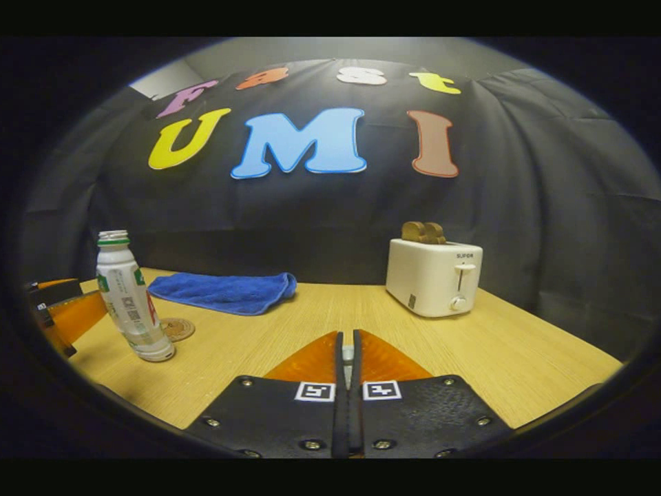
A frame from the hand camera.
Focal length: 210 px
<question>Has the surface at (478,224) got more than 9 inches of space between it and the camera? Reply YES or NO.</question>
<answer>YES</answer>
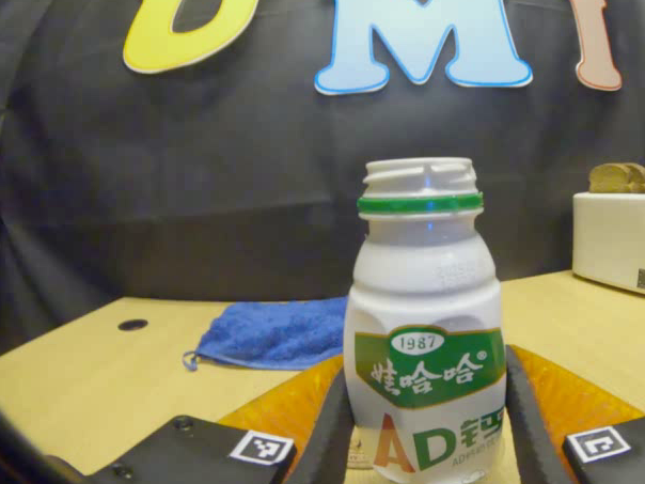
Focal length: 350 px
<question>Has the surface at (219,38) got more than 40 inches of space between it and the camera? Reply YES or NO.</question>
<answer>NO</answer>
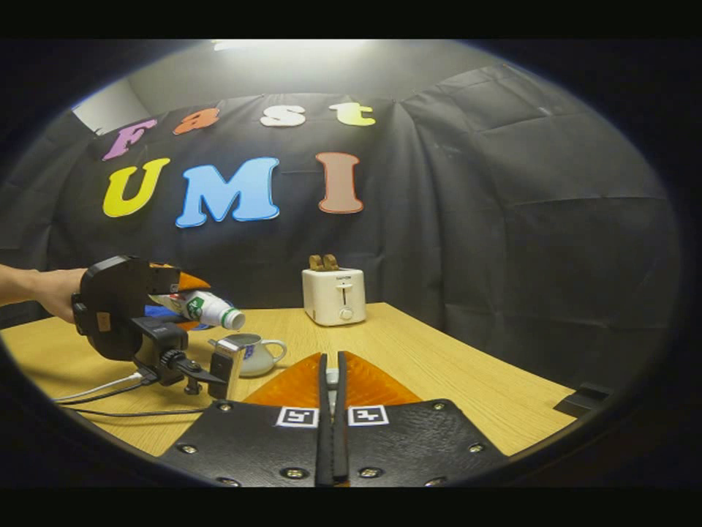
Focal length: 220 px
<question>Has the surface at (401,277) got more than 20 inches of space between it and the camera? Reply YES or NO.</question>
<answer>YES</answer>
